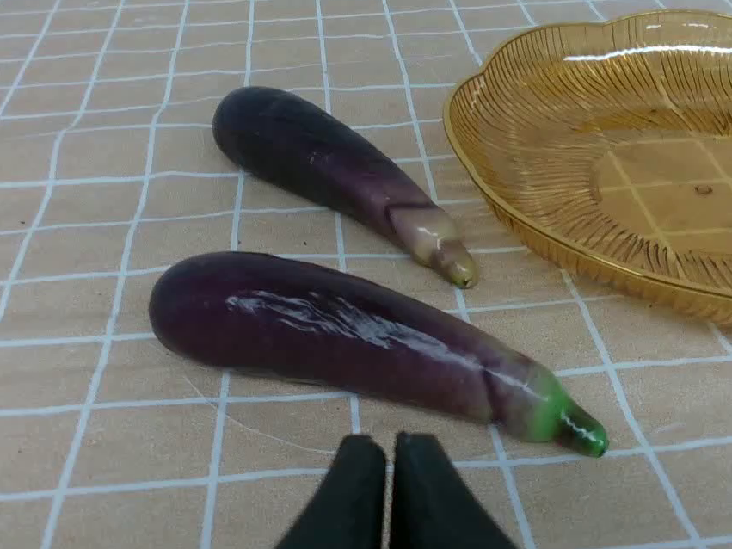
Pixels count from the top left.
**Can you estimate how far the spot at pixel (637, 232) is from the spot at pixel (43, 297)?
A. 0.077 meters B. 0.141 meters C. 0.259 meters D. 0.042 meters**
C.

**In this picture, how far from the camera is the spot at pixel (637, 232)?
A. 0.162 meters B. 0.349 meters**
B.

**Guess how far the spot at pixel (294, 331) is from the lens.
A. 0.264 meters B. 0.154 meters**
A.

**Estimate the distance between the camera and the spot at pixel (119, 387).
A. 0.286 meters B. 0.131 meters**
A.

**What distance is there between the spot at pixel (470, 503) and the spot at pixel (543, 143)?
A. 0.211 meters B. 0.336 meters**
B.

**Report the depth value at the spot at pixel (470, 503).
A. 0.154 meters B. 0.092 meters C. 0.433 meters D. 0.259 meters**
B.

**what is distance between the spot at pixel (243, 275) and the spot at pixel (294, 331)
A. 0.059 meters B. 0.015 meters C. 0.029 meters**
C.

